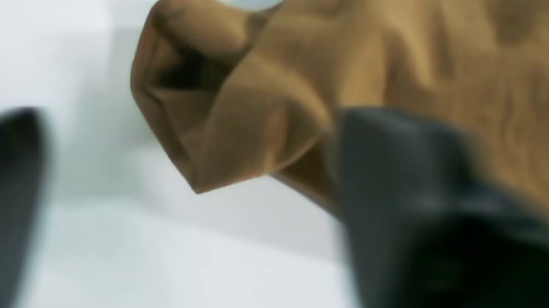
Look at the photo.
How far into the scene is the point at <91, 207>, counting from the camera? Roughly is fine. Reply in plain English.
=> About 8in.
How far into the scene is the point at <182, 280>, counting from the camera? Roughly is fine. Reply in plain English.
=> Maybe 8in.
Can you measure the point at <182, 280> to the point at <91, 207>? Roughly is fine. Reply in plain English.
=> 2in
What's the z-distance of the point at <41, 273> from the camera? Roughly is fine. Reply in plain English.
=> It's about 8in away.
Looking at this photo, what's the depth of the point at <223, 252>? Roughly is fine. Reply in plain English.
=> About 8in from the camera.
